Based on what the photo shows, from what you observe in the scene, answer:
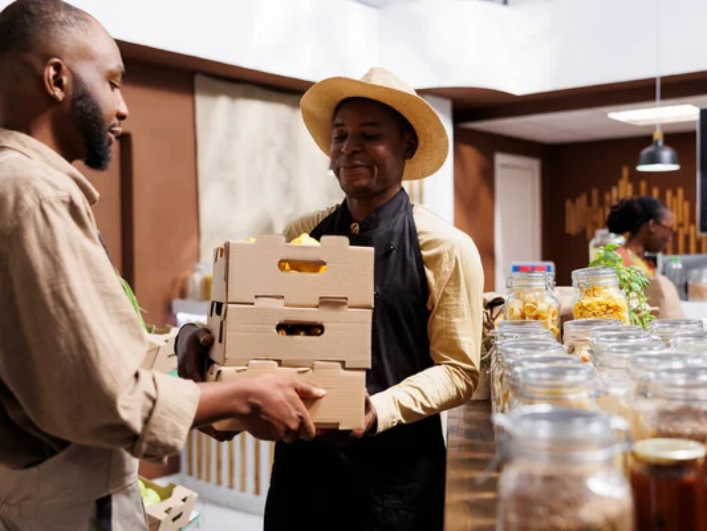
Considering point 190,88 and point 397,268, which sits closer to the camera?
point 397,268

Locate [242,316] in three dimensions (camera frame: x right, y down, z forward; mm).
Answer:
(-200, 92, 1419)

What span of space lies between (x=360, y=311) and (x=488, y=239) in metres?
7.18

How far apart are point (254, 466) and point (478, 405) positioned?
86.3 inches

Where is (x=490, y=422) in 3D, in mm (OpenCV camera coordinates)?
(315, 362, 1816)

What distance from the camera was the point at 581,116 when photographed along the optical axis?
24.3 feet

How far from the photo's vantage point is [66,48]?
1291mm

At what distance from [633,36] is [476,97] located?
1.45 meters

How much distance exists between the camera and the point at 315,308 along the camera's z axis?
145cm

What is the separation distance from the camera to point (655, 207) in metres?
4.93

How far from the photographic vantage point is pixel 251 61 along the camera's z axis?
538 centimetres

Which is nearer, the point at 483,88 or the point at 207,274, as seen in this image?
the point at 207,274

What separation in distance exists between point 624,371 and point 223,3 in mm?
4663

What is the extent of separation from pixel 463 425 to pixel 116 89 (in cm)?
105

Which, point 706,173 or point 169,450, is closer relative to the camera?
point 169,450

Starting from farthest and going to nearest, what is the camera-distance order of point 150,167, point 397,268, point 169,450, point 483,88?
point 483,88 > point 150,167 > point 397,268 > point 169,450

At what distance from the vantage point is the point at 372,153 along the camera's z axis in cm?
188

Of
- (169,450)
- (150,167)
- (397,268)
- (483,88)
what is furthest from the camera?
(483,88)

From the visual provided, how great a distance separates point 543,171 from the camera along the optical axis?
31.1 feet

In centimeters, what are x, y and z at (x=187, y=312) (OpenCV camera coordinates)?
(-109, 31, 523)

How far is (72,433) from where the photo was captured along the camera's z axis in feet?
3.74

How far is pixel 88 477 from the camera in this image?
1.32 meters

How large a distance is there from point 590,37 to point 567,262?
12.4ft
